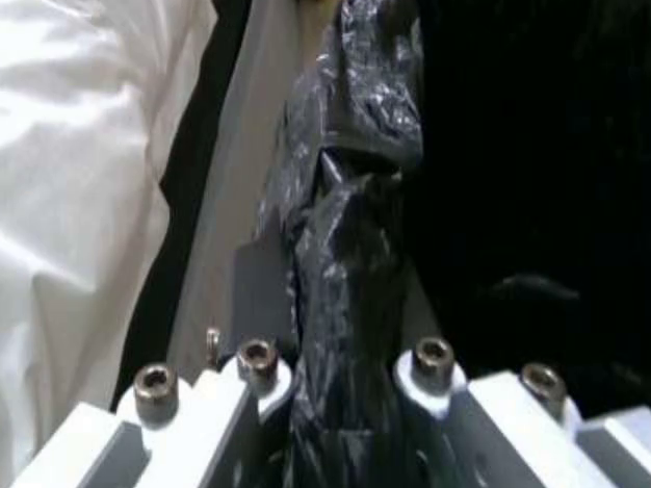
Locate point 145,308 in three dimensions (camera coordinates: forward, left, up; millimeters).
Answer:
(523, 194, -51)

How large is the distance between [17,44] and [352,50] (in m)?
0.352

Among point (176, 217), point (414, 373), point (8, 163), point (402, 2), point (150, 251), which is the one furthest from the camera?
point (176, 217)

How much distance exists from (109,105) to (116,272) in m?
0.123

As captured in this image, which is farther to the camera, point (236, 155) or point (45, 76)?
point (236, 155)

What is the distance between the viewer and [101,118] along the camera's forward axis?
415 millimetres

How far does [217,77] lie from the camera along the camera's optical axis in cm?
85.3

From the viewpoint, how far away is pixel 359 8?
0.130 metres

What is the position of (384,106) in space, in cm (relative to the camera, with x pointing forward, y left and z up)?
(11.6, -1.3, 2.3)

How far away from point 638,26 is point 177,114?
52.3 centimetres

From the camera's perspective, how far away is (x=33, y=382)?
0.296 metres

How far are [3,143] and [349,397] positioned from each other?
0.333m

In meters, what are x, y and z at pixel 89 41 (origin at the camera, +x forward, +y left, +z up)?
(0.439, 0.216, 0.140)

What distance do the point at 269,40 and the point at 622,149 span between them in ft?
3.057

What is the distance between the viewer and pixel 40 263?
1.033 ft

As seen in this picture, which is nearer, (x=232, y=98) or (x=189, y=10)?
(x=189, y=10)

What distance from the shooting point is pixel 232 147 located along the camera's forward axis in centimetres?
79.6

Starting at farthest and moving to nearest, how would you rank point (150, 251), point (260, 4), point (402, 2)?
point (260, 4) > point (150, 251) > point (402, 2)

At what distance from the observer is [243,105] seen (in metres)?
0.867

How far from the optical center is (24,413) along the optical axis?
0.290m

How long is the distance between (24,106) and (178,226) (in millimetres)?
289

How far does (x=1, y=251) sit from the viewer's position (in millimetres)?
295
